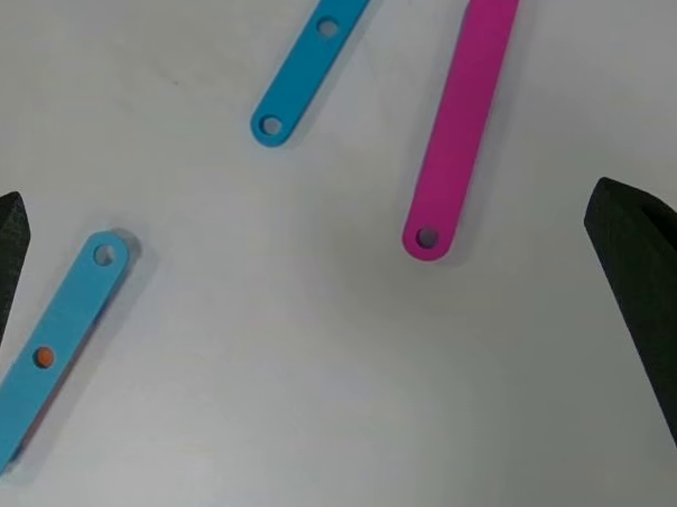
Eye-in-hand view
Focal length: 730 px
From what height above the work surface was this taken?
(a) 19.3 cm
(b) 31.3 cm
b
